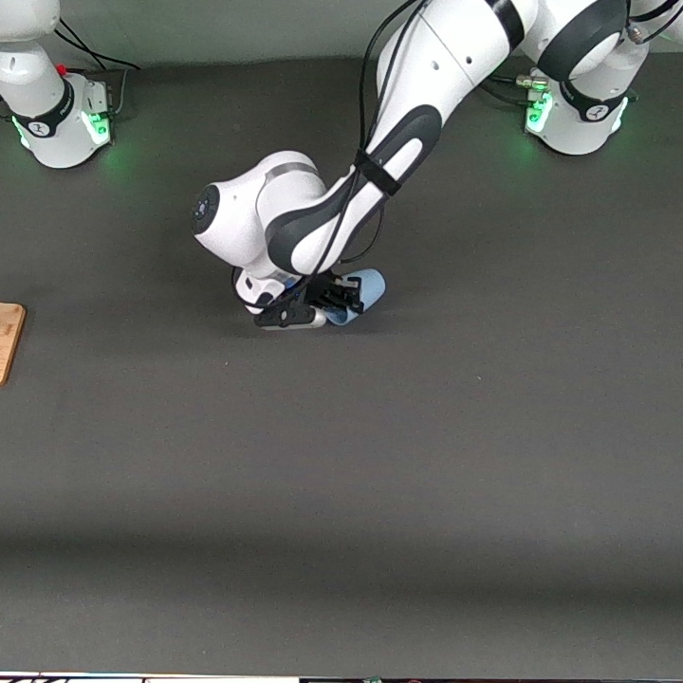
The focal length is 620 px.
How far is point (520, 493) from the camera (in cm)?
100.3
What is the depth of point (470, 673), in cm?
92.3
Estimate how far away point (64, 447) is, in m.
1.057
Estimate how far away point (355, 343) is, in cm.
111.0
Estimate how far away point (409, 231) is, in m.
1.185
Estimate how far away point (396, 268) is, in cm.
115.9
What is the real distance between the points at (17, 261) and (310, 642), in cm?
87.1
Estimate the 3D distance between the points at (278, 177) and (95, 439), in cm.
57.7
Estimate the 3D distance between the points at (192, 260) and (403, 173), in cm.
56.8
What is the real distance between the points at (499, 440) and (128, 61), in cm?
109.7
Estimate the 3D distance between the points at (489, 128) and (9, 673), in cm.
129.3
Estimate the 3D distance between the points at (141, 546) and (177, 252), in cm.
53.8
